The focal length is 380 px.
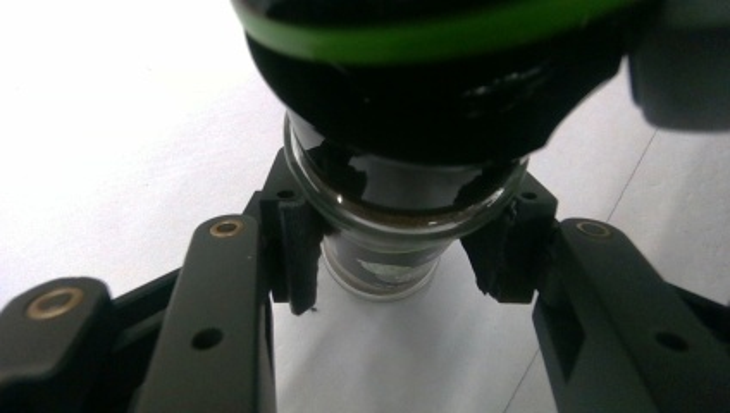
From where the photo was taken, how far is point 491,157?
3.8 centimetres

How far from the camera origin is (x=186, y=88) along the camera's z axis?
0.159 meters

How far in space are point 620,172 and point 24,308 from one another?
176 millimetres

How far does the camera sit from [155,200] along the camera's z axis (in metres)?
0.140

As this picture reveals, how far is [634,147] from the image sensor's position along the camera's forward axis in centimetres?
15.2

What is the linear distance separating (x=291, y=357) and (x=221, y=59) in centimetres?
12.9

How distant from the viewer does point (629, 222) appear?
14.0 centimetres

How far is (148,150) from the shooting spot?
0.148m

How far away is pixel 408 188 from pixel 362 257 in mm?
33

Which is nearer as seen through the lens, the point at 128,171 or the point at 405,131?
the point at 405,131

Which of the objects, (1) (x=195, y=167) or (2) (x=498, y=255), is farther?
(1) (x=195, y=167)

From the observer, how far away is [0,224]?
0.444ft

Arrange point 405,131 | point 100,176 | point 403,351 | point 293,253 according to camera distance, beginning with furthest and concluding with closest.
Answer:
point 100,176 → point 403,351 → point 293,253 → point 405,131

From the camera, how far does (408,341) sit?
12.3cm

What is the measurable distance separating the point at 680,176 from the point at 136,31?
241 millimetres

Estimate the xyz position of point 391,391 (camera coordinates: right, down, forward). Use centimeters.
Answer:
(0.8, 5.8, 11.8)

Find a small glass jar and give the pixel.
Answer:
(384, 236)

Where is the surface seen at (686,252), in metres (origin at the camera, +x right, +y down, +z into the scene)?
(0.118, 0.017, 0.136)
